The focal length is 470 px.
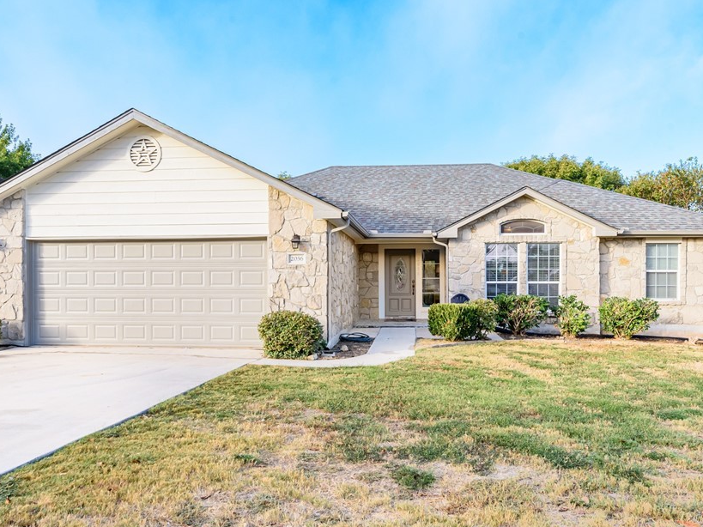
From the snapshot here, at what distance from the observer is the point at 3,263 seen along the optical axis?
1013 cm

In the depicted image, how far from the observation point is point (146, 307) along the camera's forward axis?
10094 mm

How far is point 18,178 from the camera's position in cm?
984

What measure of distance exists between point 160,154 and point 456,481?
345 inches

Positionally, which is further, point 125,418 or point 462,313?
point 462,313

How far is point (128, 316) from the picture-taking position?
10128mm

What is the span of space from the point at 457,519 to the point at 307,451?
1.57 metres

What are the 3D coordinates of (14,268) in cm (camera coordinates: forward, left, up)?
(1011, 724, -10)

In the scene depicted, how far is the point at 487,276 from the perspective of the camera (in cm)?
1316

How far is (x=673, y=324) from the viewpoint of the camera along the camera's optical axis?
12931 millimetres

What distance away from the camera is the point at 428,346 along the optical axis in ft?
33.4

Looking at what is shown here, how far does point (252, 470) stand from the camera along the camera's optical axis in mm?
3665

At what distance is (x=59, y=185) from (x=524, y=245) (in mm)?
11515

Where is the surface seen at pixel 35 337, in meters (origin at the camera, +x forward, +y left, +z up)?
(10.24, 6.88, -1.62)

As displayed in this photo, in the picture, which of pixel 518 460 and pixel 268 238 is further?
pixel 268 238

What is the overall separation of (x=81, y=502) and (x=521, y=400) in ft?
15.3

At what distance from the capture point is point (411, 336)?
11.6 m

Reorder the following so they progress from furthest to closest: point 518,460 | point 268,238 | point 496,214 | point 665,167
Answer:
point 665,167 > point 496,214 > point 268,238 > point 518,460

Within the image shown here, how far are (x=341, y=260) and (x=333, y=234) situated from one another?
50.6 inches

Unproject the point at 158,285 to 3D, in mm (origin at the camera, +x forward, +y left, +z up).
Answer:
(10084, 4145, -473)

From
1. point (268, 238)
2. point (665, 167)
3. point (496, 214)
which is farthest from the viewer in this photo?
point (665, 167)

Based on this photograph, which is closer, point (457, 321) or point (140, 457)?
point (140, 457)

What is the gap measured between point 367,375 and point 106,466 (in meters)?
4.18
